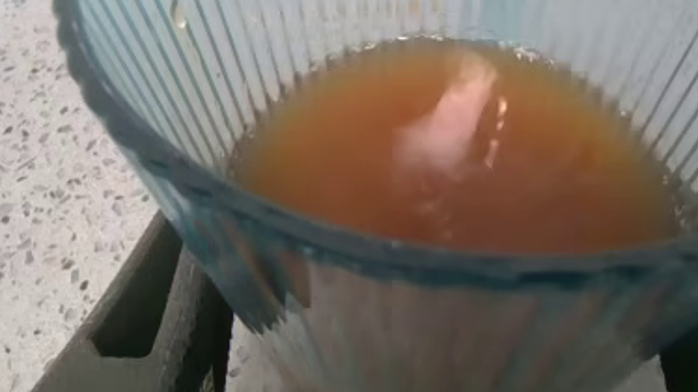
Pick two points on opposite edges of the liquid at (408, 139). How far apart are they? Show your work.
True size ≈ 7.8 cm
Opposite edges: (262, 125), (656, 165)
Size in the image = sqrt((656 - 262)^2 + (165 - 125)^2) = 396 px
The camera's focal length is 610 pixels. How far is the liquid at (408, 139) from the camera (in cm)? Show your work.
Distance from the camera = focal length * true size / size in the image = 610 * 7.8 / 396 = 12.0 cm
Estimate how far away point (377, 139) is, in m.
0.123
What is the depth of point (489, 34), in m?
0.136
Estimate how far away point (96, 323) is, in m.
0.082
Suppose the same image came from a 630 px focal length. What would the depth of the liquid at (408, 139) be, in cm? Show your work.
Distance from the camera = focal length * true size / size in the image = 630 * 7.8 / 396 = 12.4 cm
